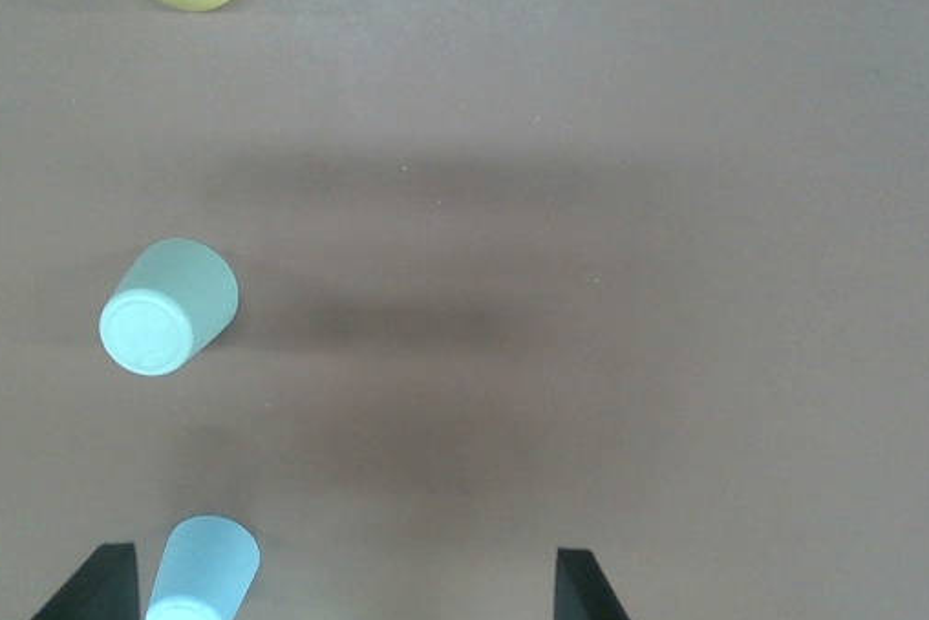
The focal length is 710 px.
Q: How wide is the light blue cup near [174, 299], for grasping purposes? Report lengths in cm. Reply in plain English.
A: I'd estimate 7 cm.
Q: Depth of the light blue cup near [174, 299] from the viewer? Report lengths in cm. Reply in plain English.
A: 41 cm.
